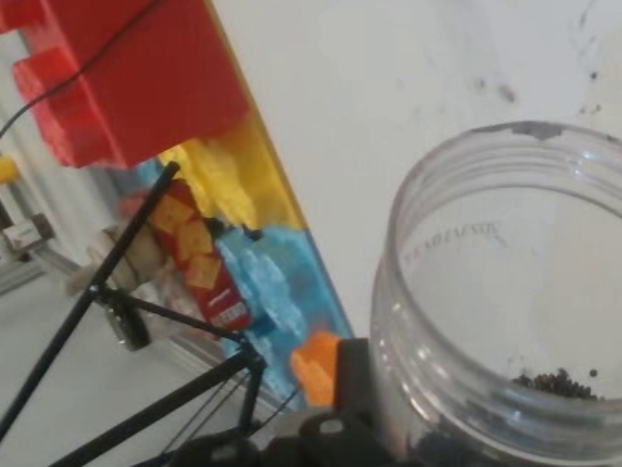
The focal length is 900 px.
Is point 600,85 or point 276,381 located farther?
point 276,381

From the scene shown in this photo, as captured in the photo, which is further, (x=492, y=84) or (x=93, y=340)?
(x=93, y=340)

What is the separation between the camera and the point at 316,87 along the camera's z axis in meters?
0.601

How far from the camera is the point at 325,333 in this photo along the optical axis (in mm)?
1084

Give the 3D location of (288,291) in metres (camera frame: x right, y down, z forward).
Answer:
(-0.026, 0.067, 1.045)

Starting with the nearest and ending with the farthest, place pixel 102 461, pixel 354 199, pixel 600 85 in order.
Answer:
1. pixel 600 85
2. pixel 354 199
3. pixel 102 461

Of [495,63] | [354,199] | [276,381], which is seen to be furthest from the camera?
[276,381]

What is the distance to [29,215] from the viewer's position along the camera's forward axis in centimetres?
227.1

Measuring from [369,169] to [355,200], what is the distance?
0.148 feet

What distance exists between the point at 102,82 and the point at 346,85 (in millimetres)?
413

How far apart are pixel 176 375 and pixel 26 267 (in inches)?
48.90

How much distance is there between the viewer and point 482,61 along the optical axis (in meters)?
0.441

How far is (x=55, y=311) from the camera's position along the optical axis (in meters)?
2.683

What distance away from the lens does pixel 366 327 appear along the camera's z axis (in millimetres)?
730

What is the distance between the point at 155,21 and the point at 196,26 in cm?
4.1

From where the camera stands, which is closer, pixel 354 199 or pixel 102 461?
pixel 354 199

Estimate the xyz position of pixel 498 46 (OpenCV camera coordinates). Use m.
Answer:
(0.089, -0.089, 0.425)

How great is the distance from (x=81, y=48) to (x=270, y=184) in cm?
25.0

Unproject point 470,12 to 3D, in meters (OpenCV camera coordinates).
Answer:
(0.077, -0.106, 0.432)

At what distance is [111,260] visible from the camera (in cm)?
115.5

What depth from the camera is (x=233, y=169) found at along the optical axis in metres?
1.010

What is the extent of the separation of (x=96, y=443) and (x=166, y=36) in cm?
52.4

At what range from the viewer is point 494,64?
43.4 centimetres
